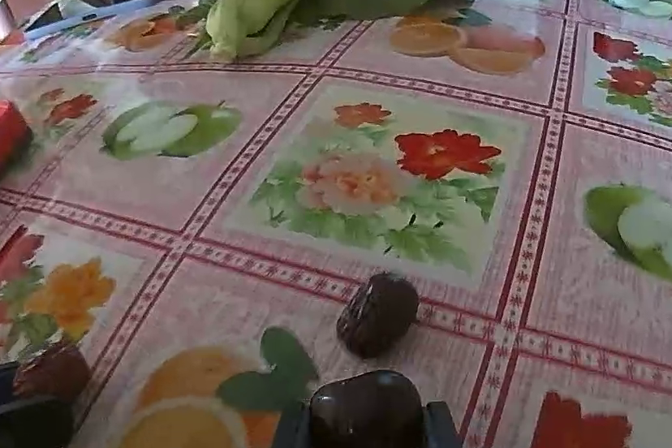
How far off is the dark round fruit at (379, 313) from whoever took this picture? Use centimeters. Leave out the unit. 13.8
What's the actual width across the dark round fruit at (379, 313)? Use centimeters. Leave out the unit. 1.8
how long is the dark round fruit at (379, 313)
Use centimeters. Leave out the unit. 2.6
